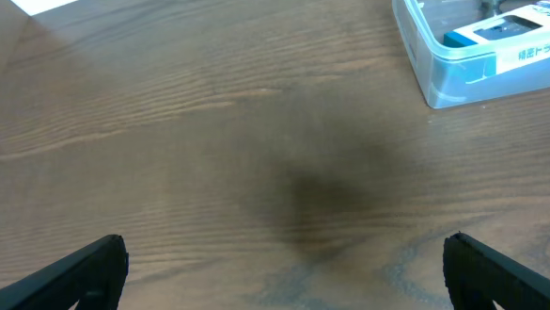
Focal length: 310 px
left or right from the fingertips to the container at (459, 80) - Right.
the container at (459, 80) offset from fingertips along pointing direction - 184 millimeters.
